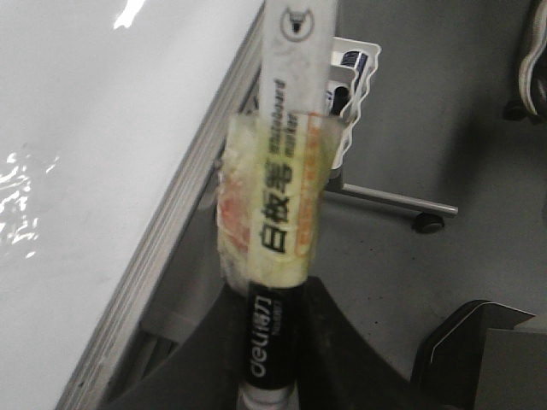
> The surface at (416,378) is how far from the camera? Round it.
1.07 metres.
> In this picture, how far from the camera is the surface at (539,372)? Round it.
0.69 metres.
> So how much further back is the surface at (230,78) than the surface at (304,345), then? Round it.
0.16 metres.
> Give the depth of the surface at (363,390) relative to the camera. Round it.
0.07 metres.
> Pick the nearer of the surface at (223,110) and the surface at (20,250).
The surface at (20,250).
